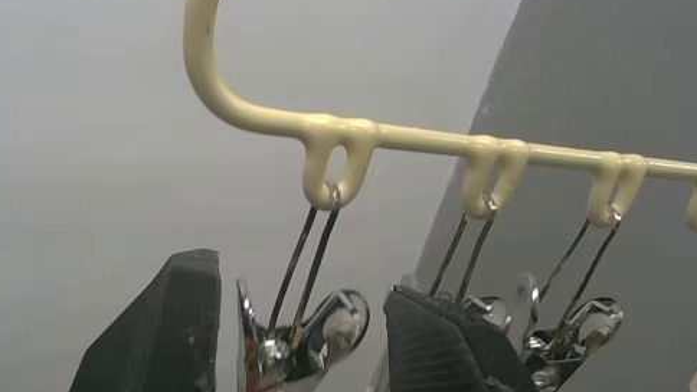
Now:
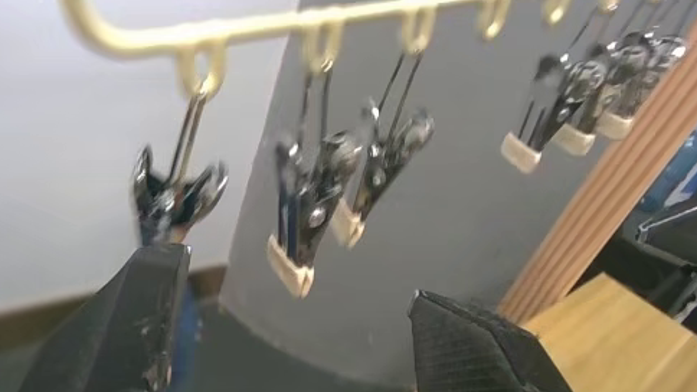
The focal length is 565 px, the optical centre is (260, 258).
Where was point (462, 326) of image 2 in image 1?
on the gripper
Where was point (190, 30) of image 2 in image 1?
moved
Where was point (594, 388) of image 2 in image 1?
out of view
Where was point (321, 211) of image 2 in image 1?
moved
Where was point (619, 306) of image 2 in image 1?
out of view
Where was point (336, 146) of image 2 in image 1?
moved
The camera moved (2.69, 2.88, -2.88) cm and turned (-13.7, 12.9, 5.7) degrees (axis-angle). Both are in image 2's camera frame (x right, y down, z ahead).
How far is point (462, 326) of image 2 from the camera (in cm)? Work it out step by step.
In image 1: it moves with the camera, so can't triangulate
Depth ≈ 8.7 cm
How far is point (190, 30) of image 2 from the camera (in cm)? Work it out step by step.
In image 1: it moved, so can't triangulate
Depth ≈ 13.6 cm
